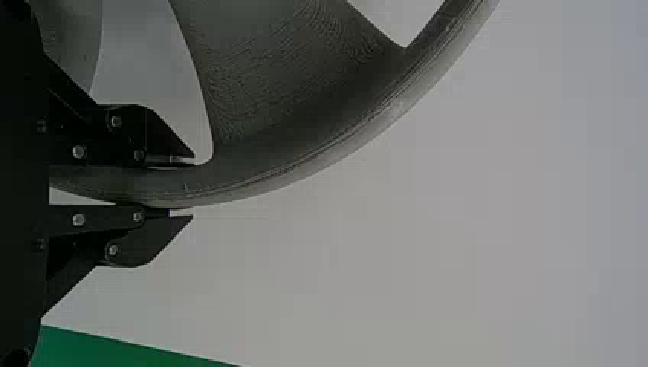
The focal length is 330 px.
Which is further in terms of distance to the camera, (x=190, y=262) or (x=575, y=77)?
(x=190, y=262)

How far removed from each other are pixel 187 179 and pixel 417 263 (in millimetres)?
169

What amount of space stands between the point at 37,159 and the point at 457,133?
0.212 meters

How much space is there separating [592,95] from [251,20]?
21.0 centimetres

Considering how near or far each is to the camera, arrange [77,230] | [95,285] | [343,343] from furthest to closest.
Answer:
[95,285] → [343,343] → [77,230]

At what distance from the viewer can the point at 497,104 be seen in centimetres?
21.2

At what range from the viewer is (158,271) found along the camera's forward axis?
26.1 centimetres

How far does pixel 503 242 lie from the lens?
222 millimetres

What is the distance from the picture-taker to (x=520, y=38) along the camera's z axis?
0.206m

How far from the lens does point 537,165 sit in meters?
0.214

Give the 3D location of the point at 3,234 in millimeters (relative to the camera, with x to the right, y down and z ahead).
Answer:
(-70, 10, 71)

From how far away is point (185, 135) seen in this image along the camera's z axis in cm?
24.4

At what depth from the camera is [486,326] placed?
23.1cm

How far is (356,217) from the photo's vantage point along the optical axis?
0.767 ft

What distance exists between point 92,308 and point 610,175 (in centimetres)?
39.9

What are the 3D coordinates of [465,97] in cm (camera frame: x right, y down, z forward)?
(9.1, -5.8, 21.5)

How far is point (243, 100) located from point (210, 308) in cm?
18.8

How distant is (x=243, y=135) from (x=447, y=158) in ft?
0.467

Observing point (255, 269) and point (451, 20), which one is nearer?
point (451, 20)

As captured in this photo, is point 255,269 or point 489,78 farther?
point 255,269

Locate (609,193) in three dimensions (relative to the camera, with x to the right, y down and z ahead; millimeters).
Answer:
(182, 4, 210)

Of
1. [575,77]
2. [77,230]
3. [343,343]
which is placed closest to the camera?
[77,230]

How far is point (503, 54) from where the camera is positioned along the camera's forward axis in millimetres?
208
